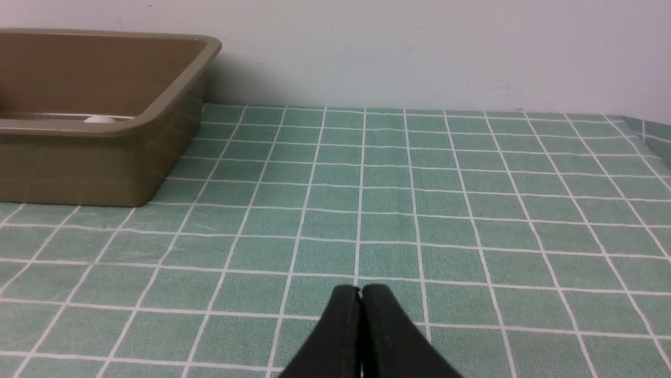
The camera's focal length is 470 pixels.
(1) Which is closer to where the photo was taken from, point 541,16 or point 166,233?
a: point 541,16
b: point 166,233
Solution: b: point 166,233
(2) Compute the depth of the box at 105,157 in camera coordinates.
a: 8.8 centimetres
b: 18.1 centimetres
c: 37.2 centimetres
Solution: c: 37.2 centimetres
(3) delta depth point 371,97 vs point 179,252?
a: 35.3 centimetres
b: 22.2 centimetres
c: 56.0 centimetres
d: 89.0 centimetres
Solution: b: 22.2 centimetres
(4) Is it more than 18 centimetres from the camera to point 206,210?
a: No
b: Yes
Solution: b: Yes
(5) Which has more distance from the camera: point 56,46 or point 99,341?
a: point 56,46
b: point 99,341
Solution: a: point 56,46
(6) Straight-line distance, point 99,341 to the box at 105,157?
a: 8.7 centimetres
b: 40.4 centimetres
c: 24.2 centimetres
d: 14.5 centimetres
Solution: d: 14.5 centimetres
(7) What's the 3D distance point 179,252 to point 371,97?
a: 21.4 centimetres
b: 32.0 centimetres
Solution: b: 32.0 centimetres
